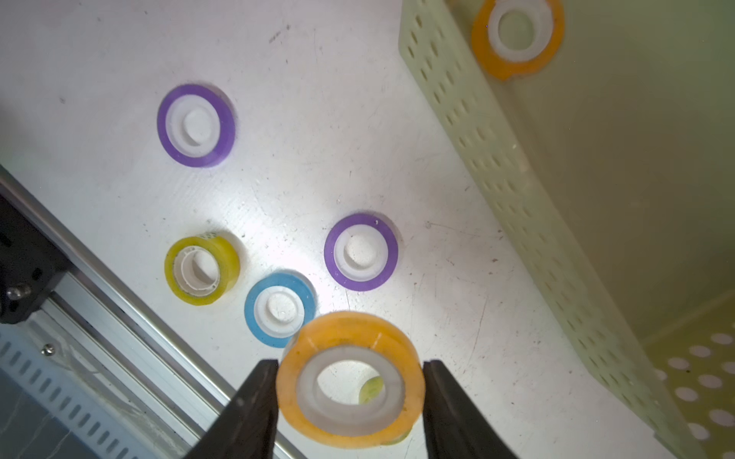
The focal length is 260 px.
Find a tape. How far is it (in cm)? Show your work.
Location: (358, 337)
Opposite edges: (276, 380), (423, 380)
Span in the image = 423 - 276 = 147 px
Actual span ≈ 5.0 cm
Depth = focal length × actual span / span in the image = 260 × 5.0 / 147 = 8.8 cm
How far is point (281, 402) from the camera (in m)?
0.090
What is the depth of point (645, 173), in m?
0.179
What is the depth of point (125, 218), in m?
0.199
